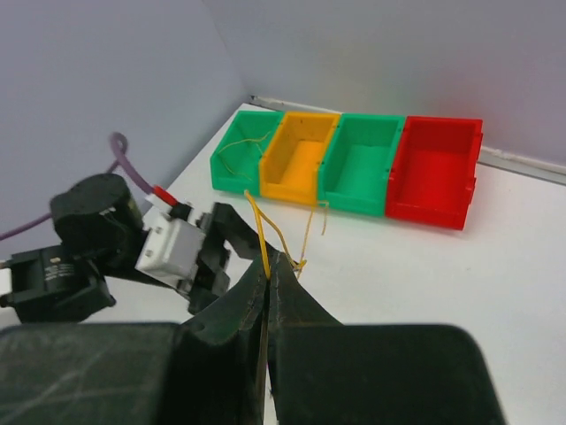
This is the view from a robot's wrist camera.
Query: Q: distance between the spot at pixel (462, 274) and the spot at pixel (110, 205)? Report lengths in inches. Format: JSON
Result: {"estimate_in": 18.7}
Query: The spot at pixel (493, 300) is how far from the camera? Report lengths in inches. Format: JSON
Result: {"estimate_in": 19.0}
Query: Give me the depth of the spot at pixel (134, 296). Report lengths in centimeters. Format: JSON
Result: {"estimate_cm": 68.2}
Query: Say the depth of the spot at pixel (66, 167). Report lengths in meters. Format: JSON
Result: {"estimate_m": 0.655}
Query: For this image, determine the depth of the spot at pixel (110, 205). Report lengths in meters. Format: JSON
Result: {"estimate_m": 0.308}
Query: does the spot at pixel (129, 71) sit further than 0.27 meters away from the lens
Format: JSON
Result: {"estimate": true}
